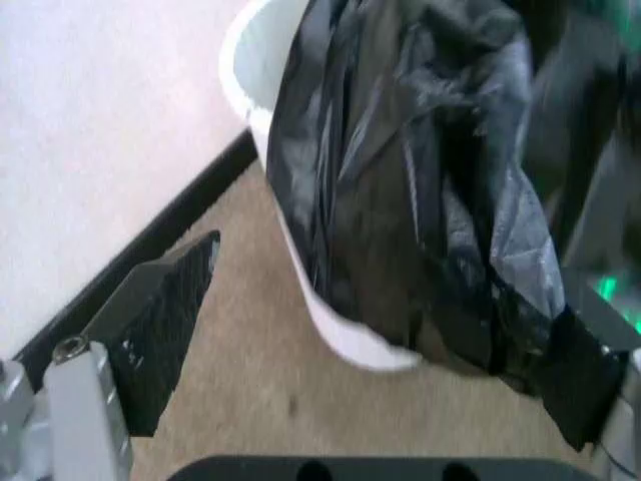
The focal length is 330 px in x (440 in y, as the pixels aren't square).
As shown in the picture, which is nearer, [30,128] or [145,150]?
[30,128]

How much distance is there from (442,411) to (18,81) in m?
0.520

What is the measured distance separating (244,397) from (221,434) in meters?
0.039

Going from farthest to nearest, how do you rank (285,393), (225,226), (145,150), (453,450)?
(225,226)
(145,150)
(285,393)
(453,450)

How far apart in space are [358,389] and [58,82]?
43.2 centimetres

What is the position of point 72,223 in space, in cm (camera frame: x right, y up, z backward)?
(-32.3, 1.8, -41.8)

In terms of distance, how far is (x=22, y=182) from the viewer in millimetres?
366

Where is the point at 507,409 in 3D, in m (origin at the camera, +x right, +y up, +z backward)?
(0.197, -0.132, -0.341)

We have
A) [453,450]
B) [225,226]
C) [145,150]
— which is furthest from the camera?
[225,226]

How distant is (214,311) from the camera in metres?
0.466

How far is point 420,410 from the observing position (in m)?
0.348

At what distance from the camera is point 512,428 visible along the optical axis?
13.03 inches

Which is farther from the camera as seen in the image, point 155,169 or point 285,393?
point 155,169

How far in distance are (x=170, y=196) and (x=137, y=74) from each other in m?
0.145

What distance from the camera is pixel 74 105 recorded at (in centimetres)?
38.2

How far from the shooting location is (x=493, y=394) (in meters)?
0.351

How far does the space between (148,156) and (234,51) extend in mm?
281

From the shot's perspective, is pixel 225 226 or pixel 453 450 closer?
pixel 453 450

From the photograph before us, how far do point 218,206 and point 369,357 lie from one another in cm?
34.5

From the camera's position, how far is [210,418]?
1.259 ft

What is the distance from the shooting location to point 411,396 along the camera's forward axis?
1.173ft

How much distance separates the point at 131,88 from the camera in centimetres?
42.4

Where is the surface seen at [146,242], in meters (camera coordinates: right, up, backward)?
(-0.270, 0.000, -0.502)
